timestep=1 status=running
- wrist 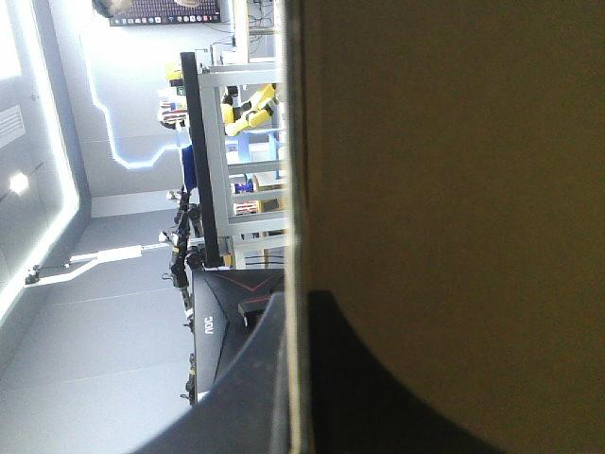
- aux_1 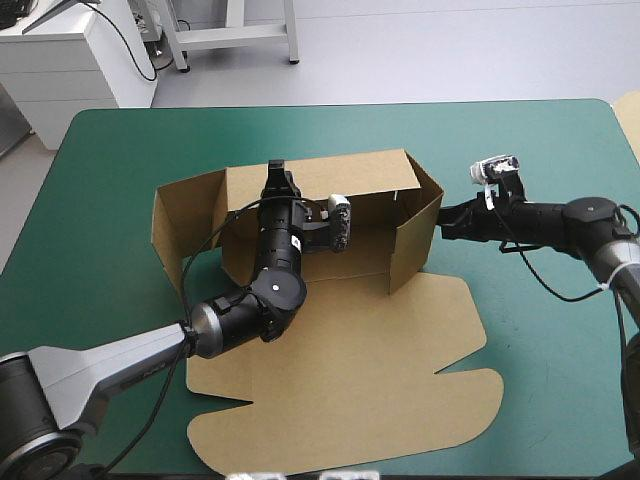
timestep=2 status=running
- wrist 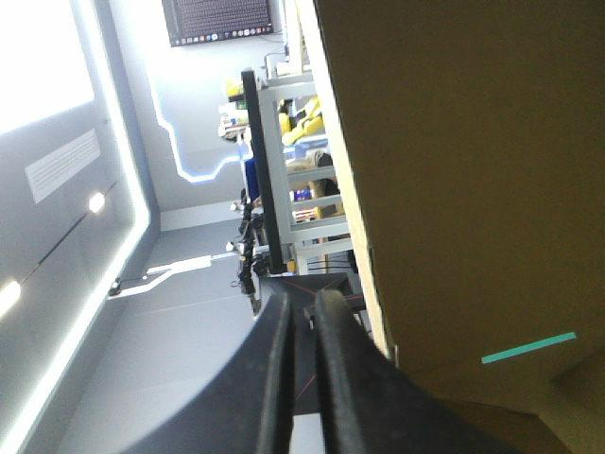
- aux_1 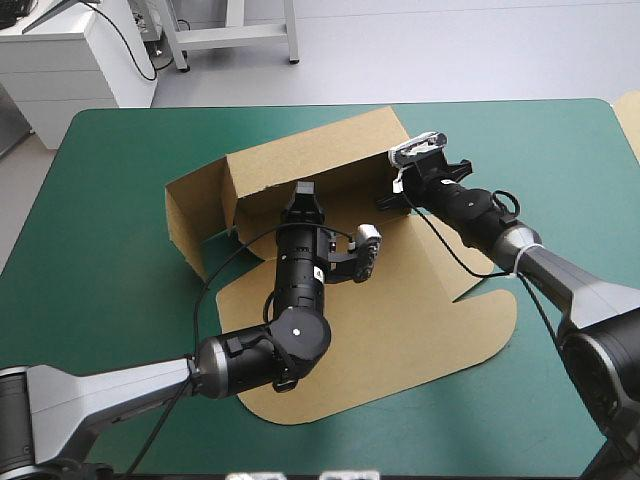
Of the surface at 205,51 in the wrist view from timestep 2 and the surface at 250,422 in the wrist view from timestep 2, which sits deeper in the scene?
The surface at 205,51 in the wrist view from timestep 2.
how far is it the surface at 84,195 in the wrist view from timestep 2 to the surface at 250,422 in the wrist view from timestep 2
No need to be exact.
4.3 m.
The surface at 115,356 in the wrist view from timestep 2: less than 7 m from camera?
Yes.
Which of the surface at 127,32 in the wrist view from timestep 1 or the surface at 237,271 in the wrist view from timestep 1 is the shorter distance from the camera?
The surface at 237,271 in the wrist view from timestep 1.
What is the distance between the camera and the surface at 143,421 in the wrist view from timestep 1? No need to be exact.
2.7 m.
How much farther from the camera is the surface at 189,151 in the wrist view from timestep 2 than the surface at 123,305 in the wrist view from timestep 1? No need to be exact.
1.7 m.
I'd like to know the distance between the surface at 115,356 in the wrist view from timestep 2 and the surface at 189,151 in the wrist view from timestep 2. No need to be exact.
2.5 m.
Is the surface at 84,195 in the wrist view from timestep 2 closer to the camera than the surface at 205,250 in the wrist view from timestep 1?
No.
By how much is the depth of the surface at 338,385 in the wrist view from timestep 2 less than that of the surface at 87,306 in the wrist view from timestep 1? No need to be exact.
3.5 m.
